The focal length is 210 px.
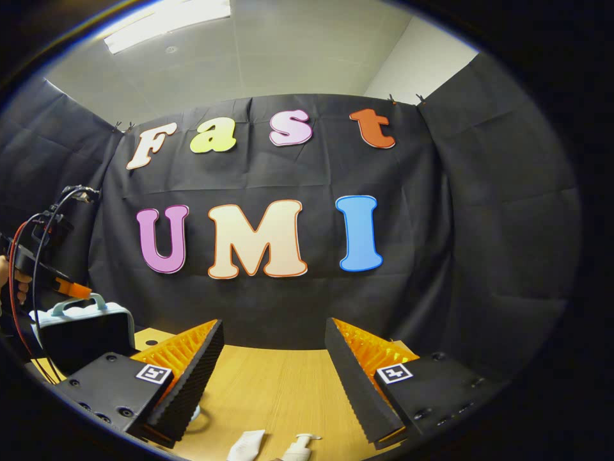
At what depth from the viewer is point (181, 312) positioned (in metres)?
0.703

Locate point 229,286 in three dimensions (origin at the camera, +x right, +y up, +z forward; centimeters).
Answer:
(-30.1, -25.2, 73.7)

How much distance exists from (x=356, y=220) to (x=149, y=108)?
336.0cm

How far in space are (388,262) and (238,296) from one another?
24.44 inches

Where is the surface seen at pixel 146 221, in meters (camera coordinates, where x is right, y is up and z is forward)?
(-0.741, 0.057, 0.737)

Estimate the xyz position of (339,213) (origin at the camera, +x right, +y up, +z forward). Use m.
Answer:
(0.135, 0.078, 0.821)

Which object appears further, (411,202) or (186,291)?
(411,202)

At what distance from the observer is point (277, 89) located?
213.3 centimetres

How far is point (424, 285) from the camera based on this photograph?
76.9 cm

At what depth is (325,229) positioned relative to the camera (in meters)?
0.801

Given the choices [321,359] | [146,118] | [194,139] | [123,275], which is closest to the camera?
[321,359]

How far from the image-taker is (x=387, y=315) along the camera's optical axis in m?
0.734

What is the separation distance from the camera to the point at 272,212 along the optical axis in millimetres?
803

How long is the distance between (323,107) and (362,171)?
0.499 m

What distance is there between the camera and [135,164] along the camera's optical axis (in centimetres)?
79.7

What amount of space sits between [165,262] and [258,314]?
0.473 m

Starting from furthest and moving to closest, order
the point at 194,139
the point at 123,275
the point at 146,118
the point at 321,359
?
the point at 146,118 > the point at 194,139 > the point at 123,275 > the point at 321,359

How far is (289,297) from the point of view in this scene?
0.740m

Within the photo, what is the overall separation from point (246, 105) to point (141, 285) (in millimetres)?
1240

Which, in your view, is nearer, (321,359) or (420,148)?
(321,359)

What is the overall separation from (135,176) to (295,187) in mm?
876

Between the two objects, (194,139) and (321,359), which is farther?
(194,139)

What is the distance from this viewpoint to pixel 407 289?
758mm
